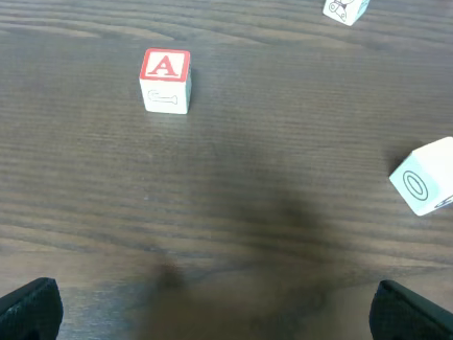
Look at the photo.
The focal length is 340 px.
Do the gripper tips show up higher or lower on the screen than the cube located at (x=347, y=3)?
lower

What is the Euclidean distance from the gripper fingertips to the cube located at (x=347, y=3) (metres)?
approximately 0.281 metres

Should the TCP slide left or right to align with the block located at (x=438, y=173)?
right

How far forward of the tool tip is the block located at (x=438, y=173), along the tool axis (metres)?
approximately 0.095 metres

